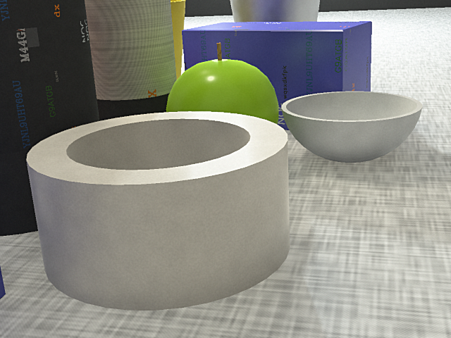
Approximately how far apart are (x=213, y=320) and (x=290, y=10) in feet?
1.242

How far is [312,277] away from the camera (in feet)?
0.750

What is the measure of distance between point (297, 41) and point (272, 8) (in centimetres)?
12.2

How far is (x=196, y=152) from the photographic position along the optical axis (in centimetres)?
28.6

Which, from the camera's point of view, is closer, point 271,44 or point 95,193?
point 95,193

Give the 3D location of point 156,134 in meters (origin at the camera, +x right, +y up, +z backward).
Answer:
(-0.033, 0.016, -0.285)

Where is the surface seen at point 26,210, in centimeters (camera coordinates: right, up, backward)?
(-9.3, -1.9, -27.8)

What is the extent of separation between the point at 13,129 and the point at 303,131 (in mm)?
162

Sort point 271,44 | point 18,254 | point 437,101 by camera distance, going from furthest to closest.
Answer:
point 437,101
point 271,44
point 18,254

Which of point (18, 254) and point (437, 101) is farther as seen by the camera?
point (437, 101)

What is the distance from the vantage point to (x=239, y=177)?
0.208 meters

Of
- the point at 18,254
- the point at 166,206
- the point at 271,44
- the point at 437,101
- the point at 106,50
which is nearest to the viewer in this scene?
the point at 166,206

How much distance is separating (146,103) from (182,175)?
0.602ft

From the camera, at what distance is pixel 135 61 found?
367 mm

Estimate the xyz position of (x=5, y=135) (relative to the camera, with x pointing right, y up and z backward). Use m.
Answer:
(-0.099, 0.015, -0.265)

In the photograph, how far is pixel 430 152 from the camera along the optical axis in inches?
14.52

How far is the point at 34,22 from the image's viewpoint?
0.259m

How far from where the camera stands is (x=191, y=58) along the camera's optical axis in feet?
1.513

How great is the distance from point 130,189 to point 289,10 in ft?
1.208

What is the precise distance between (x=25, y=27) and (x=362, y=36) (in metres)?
0.255

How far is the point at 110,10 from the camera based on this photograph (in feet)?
1.171

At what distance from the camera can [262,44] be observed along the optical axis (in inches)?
16.77
